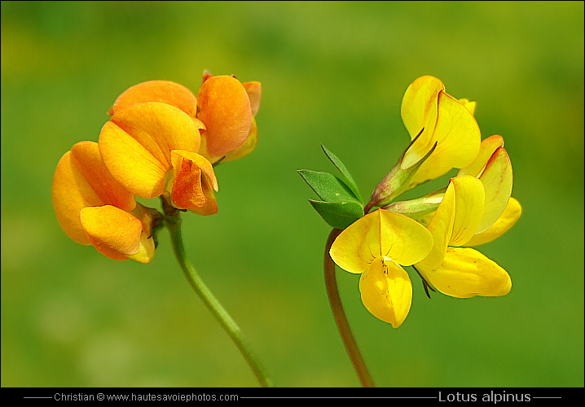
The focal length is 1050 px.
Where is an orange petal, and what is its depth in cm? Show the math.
Position in the image: (146, 145)
Opposite edges: (112, 174), (184, 112)
Apparent size = sqrt((184 - 112)**2 + (174 - 112)**2) = 95 px
Physical size ~ 1.2 cm
Depth = focal length * physical size / apparent size = 1050 * 1.2 / 95 = 13.3 cm
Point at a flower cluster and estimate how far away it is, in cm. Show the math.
Position in the image: (433, 212)
Opposite edges: (387, 320), (470, 102)
Apparent size = sqrt((470 - 387)**2 + (320 - 102)**2) = 233 px
Physical size ~ 2.9 cm
Depth = focal length * physical size / apparent size = 1050 * 2.9 / 233 = 13.1 cm
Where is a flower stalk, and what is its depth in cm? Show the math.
Position in the image: (213, 302)
Opposite edges: (163, 199), (267, 387)
Apparent size = sqrt((267 - 163)**2 + (387 - 199)**2) = 215 px
Physical size ~ 2.6 cm
Depth = focal length * physical size / apparent size = 1050 * 2.6 / 215 = 12.7 cm
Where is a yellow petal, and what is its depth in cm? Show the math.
Position in the image: (380, 241)
Opposite edges: (329, 251), (429, 234)
Apparent size = sqrt((429 - 329)**2 + (251 - 234)**2) = 101 px
Physical size ~ 1.2 cm
Depth = focal length * physical size / apparent size = 1050 * 1.2 / 101 = 12.5 cm
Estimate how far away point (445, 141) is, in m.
0.13
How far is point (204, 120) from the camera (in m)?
0.13
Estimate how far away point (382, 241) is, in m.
0.13
